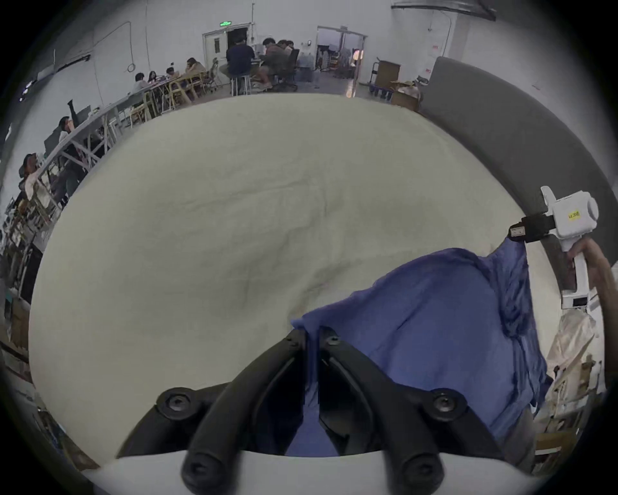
Depth-wise, of pixel (291,151) and pixel (182,111), the nearer is pixel (291,151).
The real-world distance between pixel (392,306) and pixel (364,273) is approximately 0.06 m.
A straight line from pixel (182,111) to pixel (237,243) would be 1.10 m long.
Pixel (194,243) lies at a distance from pixel (291,151) of about 0.29 m.
Along the camera's viewing axis, pixel (194,243) is 0.24 m out.
The distance from the camera to pixel (273,221) exceeds that to pixel (364,273) by 0.04 m.
